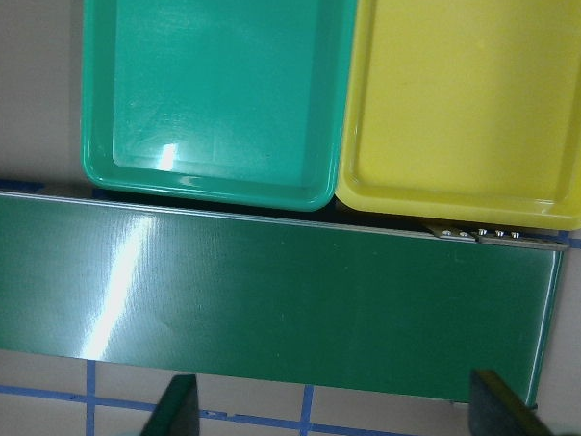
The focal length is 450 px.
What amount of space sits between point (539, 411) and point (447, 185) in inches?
10.77

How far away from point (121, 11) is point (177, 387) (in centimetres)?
41.1

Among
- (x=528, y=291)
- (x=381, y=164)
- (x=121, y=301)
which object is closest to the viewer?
(x=528, y=291)

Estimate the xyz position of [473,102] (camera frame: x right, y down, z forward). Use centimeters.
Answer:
(17.7, -11.1, 42.9)

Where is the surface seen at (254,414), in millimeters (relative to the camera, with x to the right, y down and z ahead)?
(-41, 221, 504)

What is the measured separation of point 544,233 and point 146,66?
1.407 feet

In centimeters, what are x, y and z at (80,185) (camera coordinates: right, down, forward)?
(-21.9, -3.4, 46.9)

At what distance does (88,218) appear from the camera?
40.4 centimetres

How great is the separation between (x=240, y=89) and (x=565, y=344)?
0.428 metres

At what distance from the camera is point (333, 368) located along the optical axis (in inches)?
16.25

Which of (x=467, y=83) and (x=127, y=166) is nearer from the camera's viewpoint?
(x=467, y=83)

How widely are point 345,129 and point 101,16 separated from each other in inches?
9.94

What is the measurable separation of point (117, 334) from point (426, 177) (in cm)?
33.4

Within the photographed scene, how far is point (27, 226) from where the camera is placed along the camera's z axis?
409mm

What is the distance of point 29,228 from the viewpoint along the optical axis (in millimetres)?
409

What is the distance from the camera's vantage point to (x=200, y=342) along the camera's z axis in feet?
1.371

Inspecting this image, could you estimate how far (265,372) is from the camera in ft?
1.370

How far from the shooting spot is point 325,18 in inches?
16.57

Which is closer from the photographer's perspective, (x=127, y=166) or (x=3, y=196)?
(x=3, y=196)

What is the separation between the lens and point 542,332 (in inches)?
15.64

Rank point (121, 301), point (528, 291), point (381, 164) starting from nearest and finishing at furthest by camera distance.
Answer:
point (528, 291), point (121, 301), point (381, 164)

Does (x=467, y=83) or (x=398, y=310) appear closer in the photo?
(x=398, y=310)

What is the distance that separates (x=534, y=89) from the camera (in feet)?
1.389
